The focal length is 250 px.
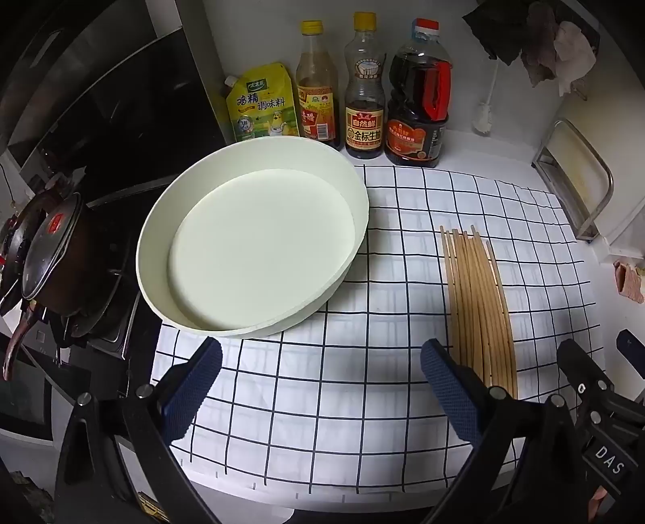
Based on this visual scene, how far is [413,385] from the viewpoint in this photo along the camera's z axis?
8.95 inches

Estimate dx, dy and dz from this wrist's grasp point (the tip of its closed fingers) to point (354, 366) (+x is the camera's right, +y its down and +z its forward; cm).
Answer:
(3.5, 6.5, 11.3)

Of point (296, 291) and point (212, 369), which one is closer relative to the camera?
point (212, 369)

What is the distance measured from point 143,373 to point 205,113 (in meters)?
0.407

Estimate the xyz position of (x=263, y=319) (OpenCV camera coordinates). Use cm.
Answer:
(-6.1, 5.0, 25.1)

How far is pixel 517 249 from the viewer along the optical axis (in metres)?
0.288

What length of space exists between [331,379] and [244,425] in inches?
4.27

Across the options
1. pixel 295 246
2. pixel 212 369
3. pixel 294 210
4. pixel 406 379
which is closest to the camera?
pixel 212 369

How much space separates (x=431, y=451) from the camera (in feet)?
0.617

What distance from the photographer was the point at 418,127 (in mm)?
300

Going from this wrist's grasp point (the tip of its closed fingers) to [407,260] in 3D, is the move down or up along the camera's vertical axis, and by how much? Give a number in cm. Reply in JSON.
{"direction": "up", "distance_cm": 4.8}

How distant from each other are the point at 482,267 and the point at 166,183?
0.603m

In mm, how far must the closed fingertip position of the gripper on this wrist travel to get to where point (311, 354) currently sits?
135

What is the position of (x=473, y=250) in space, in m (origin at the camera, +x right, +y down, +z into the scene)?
(0.207, -0.028, 0.291)

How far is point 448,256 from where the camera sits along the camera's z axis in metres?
0.291

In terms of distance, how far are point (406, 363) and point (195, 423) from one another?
0.248 meters

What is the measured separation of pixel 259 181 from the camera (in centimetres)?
35.2

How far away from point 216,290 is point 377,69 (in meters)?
0.362

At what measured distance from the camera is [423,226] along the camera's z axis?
0.318 meters

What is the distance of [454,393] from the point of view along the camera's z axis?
0.073 meters

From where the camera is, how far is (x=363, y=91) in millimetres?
293

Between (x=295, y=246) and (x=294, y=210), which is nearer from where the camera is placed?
(x=295, y=246)

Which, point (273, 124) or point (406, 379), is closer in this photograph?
point (406, 379)

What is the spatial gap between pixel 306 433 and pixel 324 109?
42.6 centimetres

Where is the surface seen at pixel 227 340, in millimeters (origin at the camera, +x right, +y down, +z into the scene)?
(-111, 81, 267)

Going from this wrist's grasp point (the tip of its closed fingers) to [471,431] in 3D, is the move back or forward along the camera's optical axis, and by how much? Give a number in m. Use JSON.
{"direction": "back", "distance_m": 0.074}

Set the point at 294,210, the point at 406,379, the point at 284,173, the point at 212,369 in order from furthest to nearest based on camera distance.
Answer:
the point at 284,173
the point at 294,210
the point at 406,379
the point at 212,369
